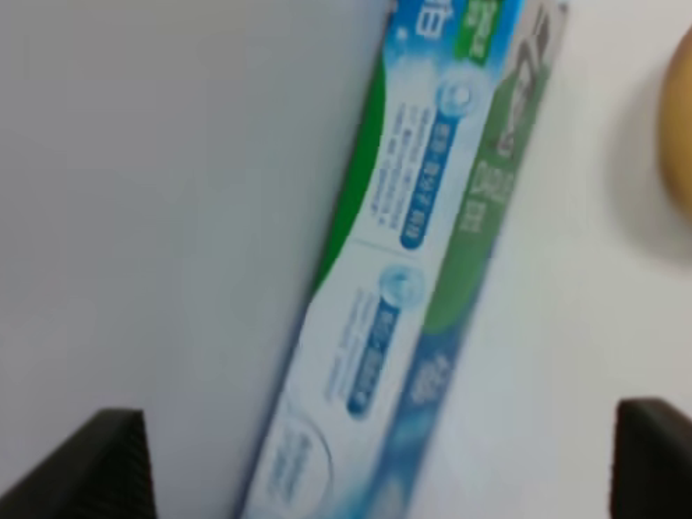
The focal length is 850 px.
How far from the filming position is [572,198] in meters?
0.264

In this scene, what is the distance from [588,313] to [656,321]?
0.063ft

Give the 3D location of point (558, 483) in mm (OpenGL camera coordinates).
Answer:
(63, -66, -257)

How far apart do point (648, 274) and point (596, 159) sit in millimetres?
39

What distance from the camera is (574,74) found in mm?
268

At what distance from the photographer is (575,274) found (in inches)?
10.26

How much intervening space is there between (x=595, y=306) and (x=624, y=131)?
0.054m

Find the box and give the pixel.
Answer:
(405,279)

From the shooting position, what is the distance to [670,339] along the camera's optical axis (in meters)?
0.244

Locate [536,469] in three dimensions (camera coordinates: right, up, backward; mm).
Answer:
(57, -63, -261)

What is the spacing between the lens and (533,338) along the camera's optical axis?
0.265 metres

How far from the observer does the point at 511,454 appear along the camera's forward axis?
26.4 cm

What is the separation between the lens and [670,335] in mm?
244

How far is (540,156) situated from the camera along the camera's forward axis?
0.271 m

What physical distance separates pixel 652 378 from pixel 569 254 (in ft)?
0.141
